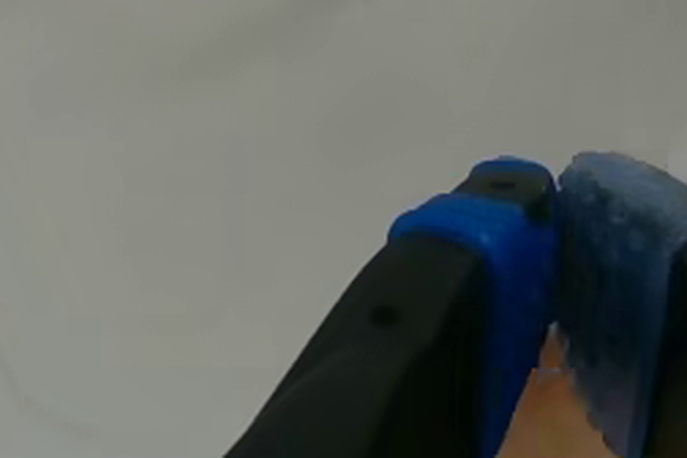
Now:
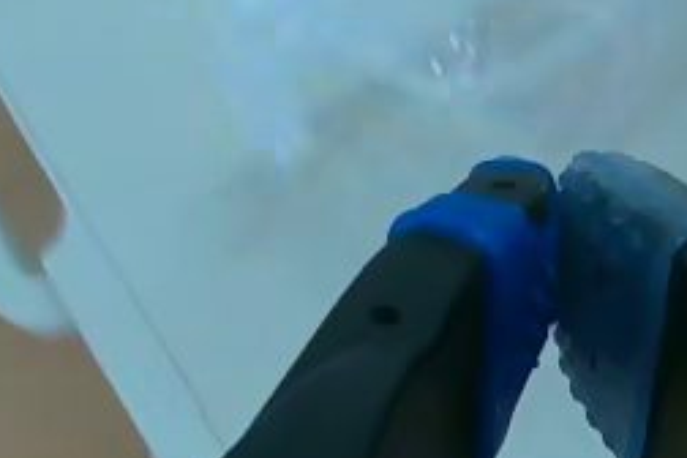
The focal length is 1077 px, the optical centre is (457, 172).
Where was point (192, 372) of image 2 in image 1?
out of view
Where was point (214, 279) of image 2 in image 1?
out of view
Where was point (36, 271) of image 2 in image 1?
out of view
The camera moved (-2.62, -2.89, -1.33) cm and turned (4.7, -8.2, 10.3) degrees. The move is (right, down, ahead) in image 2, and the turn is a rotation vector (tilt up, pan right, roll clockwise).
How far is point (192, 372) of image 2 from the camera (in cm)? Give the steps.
Same point in image 1: out of view, so can't triangulate
Depth by eye ≈ 34.2 cm
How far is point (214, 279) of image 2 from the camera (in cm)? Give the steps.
Same point in image 1: out of view, so can't triangulate
Depth by eye ≈ 35.7 cm
